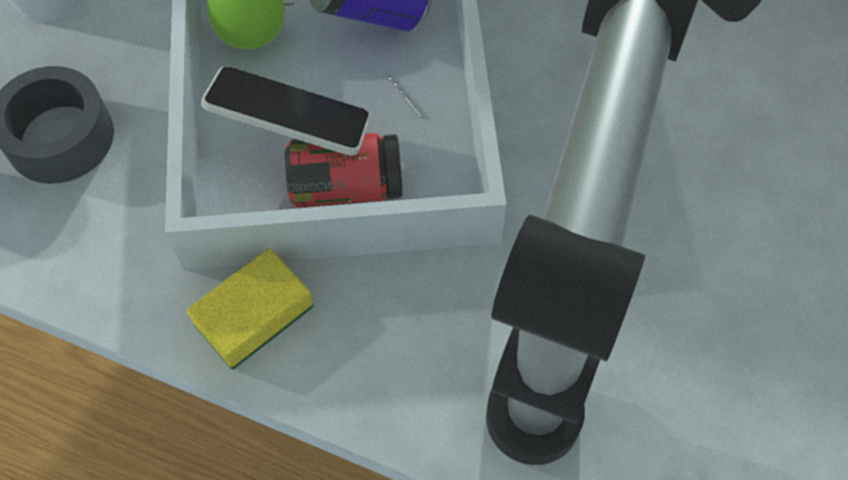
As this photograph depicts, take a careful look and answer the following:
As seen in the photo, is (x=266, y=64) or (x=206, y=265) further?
(x=266, y=64)

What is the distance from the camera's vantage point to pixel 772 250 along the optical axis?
0.955m

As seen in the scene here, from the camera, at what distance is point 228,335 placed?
34.80 inches

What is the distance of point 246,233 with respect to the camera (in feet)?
2.948

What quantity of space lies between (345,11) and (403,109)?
0.113 m

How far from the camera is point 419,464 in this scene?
0.864 meters

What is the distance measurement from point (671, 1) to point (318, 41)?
49.0cm

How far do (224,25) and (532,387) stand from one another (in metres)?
0.503

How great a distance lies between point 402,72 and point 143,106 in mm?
268

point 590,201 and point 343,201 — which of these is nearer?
point 590,201

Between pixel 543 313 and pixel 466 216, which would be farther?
pixel 466 216

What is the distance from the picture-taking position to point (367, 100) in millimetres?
1034

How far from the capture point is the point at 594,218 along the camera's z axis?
56.3 centimetres

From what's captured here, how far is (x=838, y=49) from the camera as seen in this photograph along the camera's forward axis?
1063mm

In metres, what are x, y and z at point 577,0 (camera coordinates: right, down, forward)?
(0.166, -0.259, 1.096)

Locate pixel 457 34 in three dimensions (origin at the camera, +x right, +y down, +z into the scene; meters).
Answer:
(0.035, -0.218, 1.072)

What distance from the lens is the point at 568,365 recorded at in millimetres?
651

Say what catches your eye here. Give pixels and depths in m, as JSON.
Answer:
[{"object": "jar", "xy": [343, 173], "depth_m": 0.924}]
